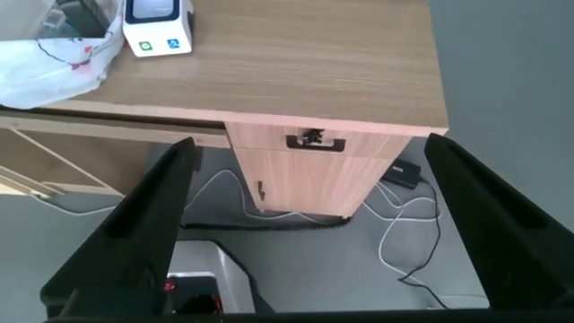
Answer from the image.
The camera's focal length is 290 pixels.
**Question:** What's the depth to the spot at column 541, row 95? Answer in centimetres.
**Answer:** 133.6

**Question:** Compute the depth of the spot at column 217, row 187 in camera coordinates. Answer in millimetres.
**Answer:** 1065

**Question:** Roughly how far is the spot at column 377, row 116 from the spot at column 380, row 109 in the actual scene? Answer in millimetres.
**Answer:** 13

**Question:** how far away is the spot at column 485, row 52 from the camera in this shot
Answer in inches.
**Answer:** 56.0

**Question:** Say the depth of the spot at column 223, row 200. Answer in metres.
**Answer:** 1.046

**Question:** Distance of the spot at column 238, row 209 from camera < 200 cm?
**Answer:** yes

